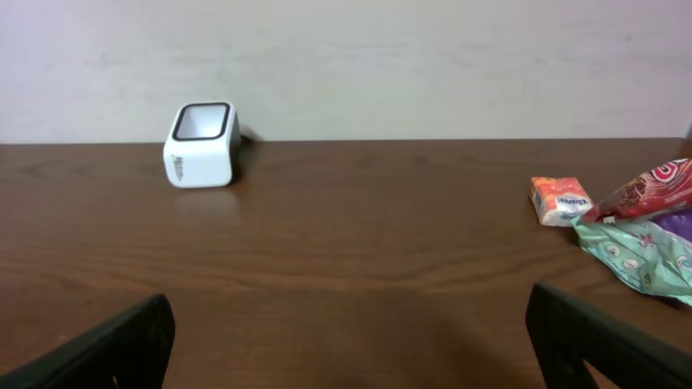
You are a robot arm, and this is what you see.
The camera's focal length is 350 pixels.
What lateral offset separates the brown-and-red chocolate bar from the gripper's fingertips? 11.3 inches right
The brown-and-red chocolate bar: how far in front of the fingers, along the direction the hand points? Around 8.6 inches
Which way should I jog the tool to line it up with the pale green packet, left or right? Right
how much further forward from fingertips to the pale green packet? Around 7.5 inches
